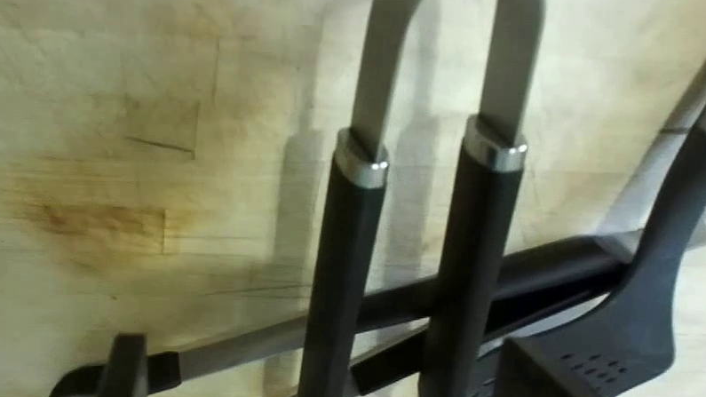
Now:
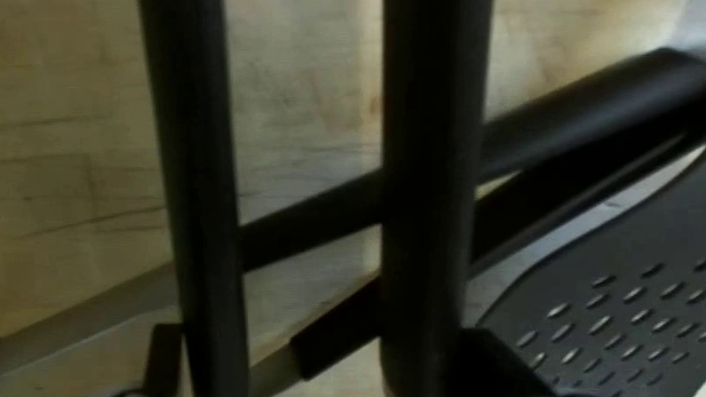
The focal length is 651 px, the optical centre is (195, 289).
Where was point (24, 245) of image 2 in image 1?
[200, 299]
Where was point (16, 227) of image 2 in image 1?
[199, 290]
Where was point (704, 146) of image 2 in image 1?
[602, 297]
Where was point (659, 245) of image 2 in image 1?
[570, 346]
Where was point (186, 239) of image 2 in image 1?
[327, 330]
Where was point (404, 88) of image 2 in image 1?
[454, 277]
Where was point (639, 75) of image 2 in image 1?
[574, 254]
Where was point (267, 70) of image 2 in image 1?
hidden
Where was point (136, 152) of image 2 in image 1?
[282, 257]
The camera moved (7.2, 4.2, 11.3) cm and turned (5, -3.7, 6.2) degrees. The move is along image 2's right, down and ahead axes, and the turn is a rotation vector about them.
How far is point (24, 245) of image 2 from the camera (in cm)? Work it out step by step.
In image 1: (200, 299)
Lens distortion: small
Corrected for the turn = (200, 299) rotated by (-5, 3.7, -6.2) degrees = (246, 353)
Parallax in x = 246 - 24 = 222 px
Pixels from centre = 246 - 195 = 51 px
Depth = (focal length * move right - pixels from centre * move ahead) / parallax = (651 * 7.2 - 51 * 11.3) / 222 = (4687.2 - 576.3) / 222 = 4110.9 / 222 = 18.5 cm
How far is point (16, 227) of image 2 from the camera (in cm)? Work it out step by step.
In image 1: (199, 290)
Lens distortion: small
Corrected for the turn = (199, 290) rotated by (-5, 3.7, -6.2) degrees = (244, 344)
Parallax in x = 244 - 16 = 228 px
Pixels from centre = 244 - 195 = 49 px
Depth = (focal length * move right - pixels from centre * move ahead) / parallax = (651 * 7.2 - 49 * 11.3) / 228 = (4687.2 - 553.7) / 228 = 4133.5 / 228 = 18.1 cm
